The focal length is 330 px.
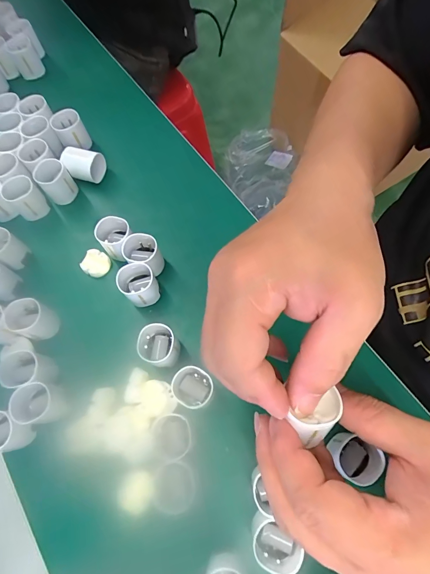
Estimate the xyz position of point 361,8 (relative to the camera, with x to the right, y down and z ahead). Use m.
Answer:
(0.453, -0.856, 1.018)

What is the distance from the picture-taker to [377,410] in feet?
0.560

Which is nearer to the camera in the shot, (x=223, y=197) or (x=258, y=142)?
(x=223, y=197)

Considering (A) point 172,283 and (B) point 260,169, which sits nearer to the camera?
(A) point 172,283

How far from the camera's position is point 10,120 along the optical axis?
0.358 m

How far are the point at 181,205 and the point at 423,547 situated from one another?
12.02 inches

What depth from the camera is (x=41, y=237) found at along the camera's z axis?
333mm

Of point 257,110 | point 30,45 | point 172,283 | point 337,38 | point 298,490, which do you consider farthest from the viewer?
point 257,110

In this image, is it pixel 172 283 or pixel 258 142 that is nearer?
pixel 172 283

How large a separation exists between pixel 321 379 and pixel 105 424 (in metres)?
0.181

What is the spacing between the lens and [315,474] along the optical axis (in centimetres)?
14.4

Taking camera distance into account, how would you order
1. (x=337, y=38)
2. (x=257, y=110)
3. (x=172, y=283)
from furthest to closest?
(x=257, y=110), (x=337, y=38), (x=172, y=283)

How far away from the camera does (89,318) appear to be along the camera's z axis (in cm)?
30.7

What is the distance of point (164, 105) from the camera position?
2.465ft

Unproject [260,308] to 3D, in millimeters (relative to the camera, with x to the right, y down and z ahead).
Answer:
(20, 9, 142)

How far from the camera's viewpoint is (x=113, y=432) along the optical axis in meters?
0.256

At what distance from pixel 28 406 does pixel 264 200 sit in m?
0.942

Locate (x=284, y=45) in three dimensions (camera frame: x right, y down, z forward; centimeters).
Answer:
(20.6, -71.9, 98.3)

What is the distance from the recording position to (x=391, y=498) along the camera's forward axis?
0.471 ft

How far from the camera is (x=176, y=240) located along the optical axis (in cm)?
32.7

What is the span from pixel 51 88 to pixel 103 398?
41.7 centimetres

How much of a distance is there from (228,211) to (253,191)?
779mm

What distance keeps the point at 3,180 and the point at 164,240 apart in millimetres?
165
